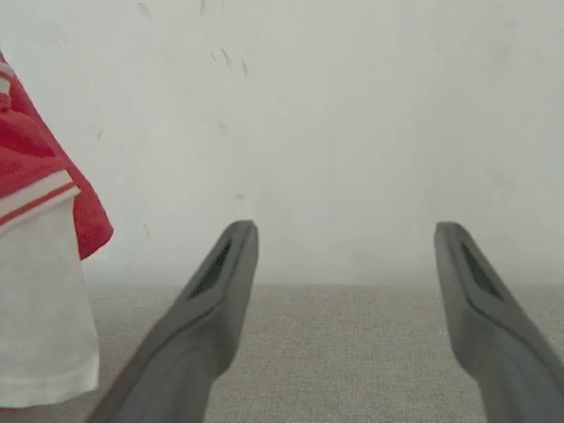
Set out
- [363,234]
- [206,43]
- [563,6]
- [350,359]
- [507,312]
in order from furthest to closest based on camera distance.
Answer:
[363,234]
[206,43]
[563,6]
[350,359]
[507,312]

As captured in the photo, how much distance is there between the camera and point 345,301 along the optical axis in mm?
437

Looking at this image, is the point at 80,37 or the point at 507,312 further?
the point at 80,37

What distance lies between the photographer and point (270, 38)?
46.9 centimetres

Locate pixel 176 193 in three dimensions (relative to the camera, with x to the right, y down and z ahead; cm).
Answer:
(-12.4, -2.2, 58.0)

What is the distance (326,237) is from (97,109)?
0.973ft

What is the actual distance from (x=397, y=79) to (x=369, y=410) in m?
0.31

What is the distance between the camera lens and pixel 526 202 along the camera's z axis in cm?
50.1

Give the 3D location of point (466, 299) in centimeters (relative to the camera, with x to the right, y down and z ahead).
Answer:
(3.4, 1.6, 8.4)

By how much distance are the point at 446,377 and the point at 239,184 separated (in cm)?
31.8

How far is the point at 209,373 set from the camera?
0.09 meters

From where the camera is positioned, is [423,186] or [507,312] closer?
[507,312]

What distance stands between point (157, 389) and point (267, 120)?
456 millimetres

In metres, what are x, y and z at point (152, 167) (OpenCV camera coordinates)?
(-0.148, -0.052, 0.567)

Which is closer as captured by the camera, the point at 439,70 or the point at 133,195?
the point at 439,70

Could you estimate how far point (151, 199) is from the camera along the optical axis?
589mm

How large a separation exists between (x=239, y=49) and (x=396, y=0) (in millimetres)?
166

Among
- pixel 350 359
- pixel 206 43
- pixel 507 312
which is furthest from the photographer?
pixel 206 43

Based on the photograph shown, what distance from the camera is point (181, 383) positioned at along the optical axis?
7.7cm

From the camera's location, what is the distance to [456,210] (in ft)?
1.71

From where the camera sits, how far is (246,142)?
0.53 metres

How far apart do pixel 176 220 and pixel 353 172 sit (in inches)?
8.95

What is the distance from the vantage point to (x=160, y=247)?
622mm
